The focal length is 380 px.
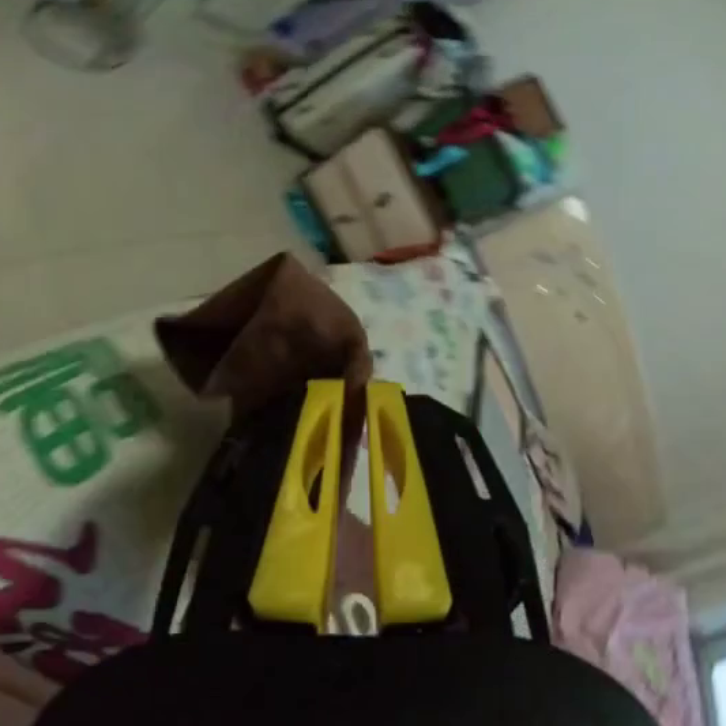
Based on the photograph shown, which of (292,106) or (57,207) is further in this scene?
(292,106)

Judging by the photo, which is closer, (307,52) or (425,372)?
(425,372)

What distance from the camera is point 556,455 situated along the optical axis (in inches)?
54.73

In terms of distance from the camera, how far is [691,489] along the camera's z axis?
1.650m

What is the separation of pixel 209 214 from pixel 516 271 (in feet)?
4.051

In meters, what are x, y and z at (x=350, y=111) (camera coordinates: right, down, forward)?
(-0.044, -0.996, 1.330)

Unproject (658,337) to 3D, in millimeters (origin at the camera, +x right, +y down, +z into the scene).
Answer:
(1400, -132, 1500)

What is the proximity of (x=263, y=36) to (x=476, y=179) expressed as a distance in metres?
1.283

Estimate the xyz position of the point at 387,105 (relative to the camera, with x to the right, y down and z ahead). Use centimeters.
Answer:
(10.3, -103.9, 134.9)

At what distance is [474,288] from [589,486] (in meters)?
1.294

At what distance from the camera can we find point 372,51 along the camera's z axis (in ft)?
3.860

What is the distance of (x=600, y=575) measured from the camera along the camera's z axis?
982 millimetres

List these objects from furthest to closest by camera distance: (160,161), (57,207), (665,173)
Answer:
(665,173)
(160,161)
(57,207)

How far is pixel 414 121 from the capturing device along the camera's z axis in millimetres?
1343

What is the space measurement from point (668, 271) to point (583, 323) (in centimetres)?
49.6

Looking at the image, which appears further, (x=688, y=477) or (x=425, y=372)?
(x=688, y=477)

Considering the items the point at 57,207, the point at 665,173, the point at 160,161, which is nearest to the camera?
the point at 57,207

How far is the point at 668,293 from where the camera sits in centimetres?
143.1

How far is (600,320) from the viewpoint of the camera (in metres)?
1.544

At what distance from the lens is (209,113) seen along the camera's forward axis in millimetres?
1080

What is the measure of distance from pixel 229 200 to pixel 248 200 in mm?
86

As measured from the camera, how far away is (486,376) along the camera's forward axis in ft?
3.480

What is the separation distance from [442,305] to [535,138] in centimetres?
103.0
